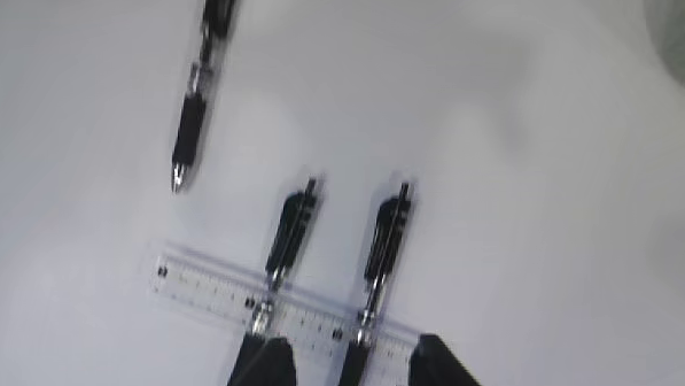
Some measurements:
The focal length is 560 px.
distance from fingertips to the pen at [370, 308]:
184 millimeters
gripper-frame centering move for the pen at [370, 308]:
14 millimeters to the right / 89 millimeters down
